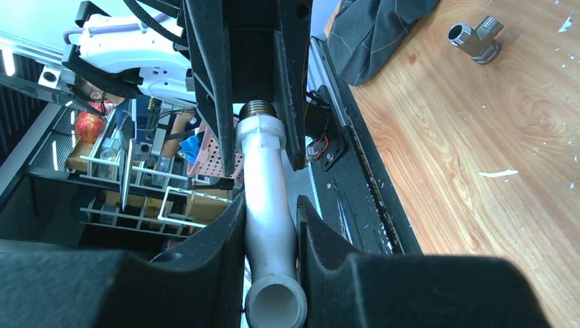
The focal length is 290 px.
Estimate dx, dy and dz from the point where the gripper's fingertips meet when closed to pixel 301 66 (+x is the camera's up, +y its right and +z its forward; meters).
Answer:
(0.068, 0.013, 0.001)

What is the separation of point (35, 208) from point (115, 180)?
3.305ft

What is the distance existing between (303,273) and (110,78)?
44.2cm

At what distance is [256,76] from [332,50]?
379 millimetres

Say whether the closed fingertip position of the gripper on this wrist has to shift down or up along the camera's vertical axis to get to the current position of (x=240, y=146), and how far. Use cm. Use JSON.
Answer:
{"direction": "up", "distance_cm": 2.7}

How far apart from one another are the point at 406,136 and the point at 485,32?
0.14m

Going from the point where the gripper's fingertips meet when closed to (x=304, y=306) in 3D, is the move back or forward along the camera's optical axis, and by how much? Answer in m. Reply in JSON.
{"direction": "back", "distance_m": 0.049}

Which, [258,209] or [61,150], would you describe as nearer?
[258,209]

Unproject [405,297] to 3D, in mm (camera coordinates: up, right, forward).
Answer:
(-16, 14, 34)

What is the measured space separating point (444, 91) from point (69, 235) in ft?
16.79

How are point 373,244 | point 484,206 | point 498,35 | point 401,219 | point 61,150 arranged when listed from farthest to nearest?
point 61,150
point 373,244
point 401,219
point 498,35
point 484,206

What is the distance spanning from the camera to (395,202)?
0.38 metres

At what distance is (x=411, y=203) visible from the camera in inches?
13.91

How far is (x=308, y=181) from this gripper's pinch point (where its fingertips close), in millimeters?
452

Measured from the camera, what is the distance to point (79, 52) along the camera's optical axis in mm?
378

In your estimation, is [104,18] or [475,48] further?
[104,18]

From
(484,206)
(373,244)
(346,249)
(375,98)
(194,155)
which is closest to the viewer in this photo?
(346,249)

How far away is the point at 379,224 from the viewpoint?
0.39 metres

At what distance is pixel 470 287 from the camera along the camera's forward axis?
3.1 centimetres

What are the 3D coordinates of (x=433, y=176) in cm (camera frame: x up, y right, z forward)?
(-1.6, 16.7, 33.3)

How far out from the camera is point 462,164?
0.31 m

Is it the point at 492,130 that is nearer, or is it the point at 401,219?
the point at 492,130

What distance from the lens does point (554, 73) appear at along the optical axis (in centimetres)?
25.0

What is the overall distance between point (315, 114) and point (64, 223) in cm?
485.9

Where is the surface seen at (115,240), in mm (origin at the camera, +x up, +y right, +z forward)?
(-1188, -2588, 4409)

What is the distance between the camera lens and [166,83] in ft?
1.50

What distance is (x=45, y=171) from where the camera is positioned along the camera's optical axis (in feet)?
12.33
